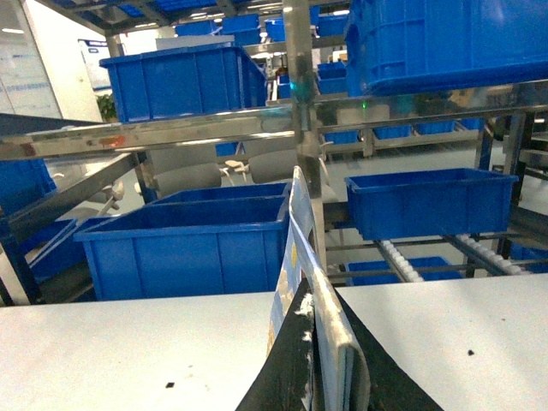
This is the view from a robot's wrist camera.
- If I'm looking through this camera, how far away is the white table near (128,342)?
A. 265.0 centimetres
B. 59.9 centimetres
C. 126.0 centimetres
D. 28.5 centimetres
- B. 59.9 centimetres
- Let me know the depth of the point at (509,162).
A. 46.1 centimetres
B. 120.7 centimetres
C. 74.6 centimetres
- B. 120.7 centimetres
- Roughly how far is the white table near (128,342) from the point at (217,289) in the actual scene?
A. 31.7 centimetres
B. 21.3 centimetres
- B. 21.3 centimetres
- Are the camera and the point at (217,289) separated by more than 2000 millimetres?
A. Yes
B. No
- B. No
